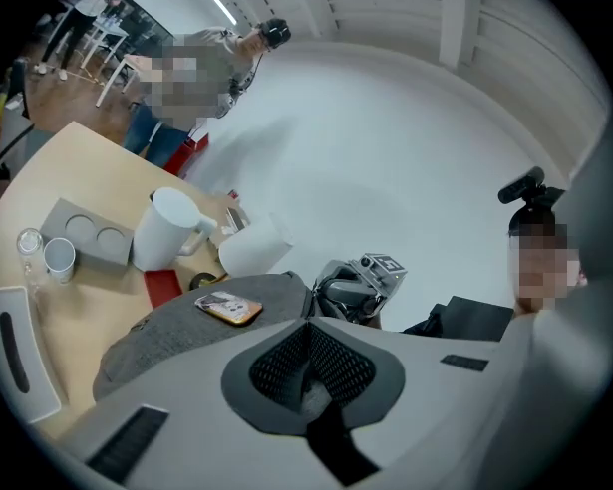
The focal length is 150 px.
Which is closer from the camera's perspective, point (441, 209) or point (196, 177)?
point (441, 209)

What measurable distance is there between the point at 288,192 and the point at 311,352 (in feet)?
2.761

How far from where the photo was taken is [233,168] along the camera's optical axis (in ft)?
3.514

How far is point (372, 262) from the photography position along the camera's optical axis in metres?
0.272

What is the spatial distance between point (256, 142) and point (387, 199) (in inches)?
42.39

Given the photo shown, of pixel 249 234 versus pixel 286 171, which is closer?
pixel 249 234

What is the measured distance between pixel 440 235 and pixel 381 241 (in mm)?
283

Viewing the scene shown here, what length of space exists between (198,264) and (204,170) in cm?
126.0

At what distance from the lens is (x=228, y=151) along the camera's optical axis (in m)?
1.158

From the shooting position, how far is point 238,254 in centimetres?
37.6

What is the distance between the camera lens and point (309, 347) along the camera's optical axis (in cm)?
10.0

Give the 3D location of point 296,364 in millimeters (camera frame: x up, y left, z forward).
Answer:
(-84, 7, 91)

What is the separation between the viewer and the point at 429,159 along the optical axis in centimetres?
59.2

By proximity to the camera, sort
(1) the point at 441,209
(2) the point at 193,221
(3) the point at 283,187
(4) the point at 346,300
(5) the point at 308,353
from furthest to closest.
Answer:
(3) the point at 283,187 > (1) the point at 441,209 > (2) the point at 193,221 > (4) the point at 346,300 > (5) the point at 308,353

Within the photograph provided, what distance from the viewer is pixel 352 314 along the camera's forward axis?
23.8 cm

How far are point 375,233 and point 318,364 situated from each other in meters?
0.655

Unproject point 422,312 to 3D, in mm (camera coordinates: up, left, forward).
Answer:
(-293, -492, 522)

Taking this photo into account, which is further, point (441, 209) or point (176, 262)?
point (441, 209)

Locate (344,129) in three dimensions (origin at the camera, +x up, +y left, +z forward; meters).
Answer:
(0.727, -0.239, 0.788)

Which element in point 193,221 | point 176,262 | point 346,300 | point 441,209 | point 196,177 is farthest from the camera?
point 196,177

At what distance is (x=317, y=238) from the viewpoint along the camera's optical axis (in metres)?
0.735

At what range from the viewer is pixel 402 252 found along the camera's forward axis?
0.600m

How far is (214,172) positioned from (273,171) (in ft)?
2.261
